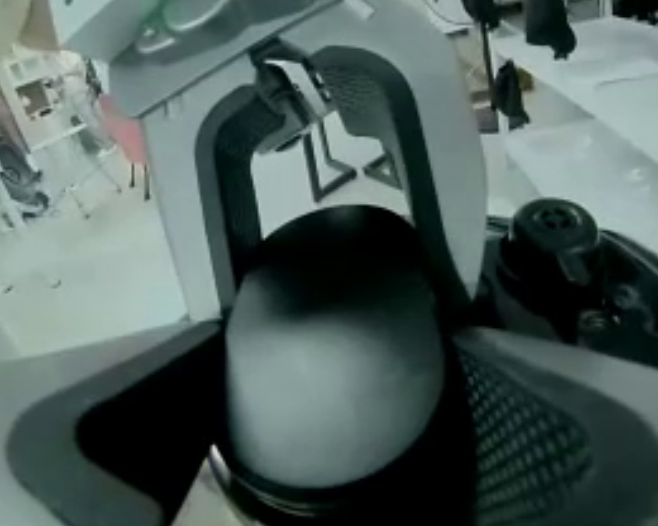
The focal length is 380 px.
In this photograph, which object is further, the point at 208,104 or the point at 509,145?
the point at 509,145

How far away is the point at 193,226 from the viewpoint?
121 millimetres

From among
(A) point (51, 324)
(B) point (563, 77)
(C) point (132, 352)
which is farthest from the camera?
(A) point (51, 324)

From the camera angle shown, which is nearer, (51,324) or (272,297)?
(272,297)

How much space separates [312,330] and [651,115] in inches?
36.37

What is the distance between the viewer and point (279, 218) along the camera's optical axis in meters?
2.092

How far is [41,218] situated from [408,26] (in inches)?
158.85

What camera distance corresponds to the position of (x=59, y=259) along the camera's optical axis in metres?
2.405

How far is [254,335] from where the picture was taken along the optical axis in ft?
0.344

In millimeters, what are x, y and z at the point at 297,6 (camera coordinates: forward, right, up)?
(106, -11, 83)

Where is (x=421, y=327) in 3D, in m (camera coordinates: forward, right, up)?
(0.097, 0.023, -0.017)

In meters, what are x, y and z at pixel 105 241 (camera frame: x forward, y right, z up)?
(2.441, -1.517, 0.081)

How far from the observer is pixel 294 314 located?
0.105m

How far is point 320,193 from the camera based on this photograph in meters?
2.063

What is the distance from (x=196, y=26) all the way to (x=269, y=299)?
8.9 centimetres

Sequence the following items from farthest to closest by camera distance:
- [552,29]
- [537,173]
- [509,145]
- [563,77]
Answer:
[509,145] > [537,173] > [563,77] > [552,29]

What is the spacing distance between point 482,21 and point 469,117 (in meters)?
1.568

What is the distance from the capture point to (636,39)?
93.5cm

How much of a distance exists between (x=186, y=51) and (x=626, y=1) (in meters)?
2.422

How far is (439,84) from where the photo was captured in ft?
0.345

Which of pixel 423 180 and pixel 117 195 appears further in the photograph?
pixel 117 195

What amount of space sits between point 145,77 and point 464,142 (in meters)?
0.113

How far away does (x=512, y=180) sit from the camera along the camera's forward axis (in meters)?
1.686
